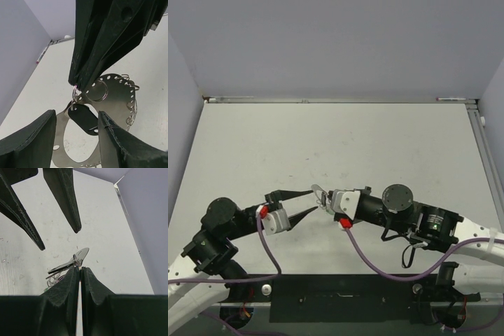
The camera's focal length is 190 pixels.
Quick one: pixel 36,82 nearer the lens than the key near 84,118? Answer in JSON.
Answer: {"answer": false}
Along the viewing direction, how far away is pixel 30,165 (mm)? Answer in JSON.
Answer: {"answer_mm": 78}
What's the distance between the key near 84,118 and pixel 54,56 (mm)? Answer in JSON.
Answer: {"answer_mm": 729}
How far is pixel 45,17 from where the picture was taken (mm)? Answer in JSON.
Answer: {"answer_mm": 957}
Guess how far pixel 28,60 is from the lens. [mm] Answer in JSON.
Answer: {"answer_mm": 920}
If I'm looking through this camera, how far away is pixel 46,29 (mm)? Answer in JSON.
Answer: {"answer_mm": 1016}
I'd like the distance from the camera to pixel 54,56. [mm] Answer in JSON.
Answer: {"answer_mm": 878}
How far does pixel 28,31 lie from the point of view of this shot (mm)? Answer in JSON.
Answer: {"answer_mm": 931}
